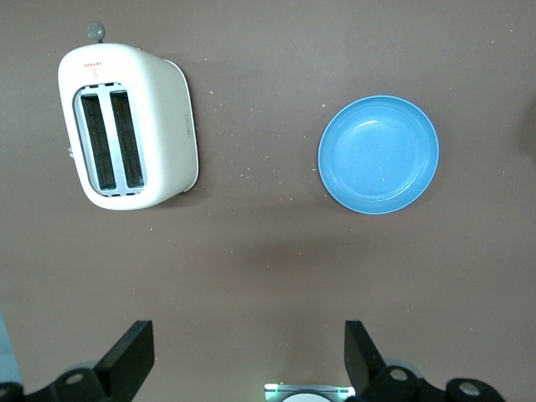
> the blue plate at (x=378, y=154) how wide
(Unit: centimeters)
20.0cm.
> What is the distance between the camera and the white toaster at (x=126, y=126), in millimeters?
447mm.
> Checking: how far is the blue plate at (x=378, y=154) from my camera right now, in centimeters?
55.9cm.
